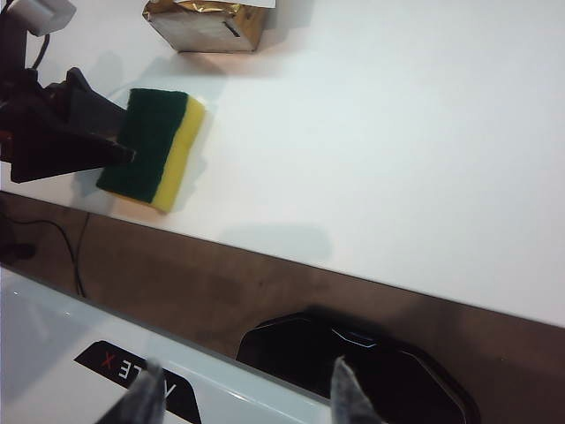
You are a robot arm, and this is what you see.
From the camera's own point of view, is the sponge toward its left or right?

left

If the image is split into two equal columns numbered 0 and 1 from the left, which holds the sponge, column 1 or column 0?

column 0

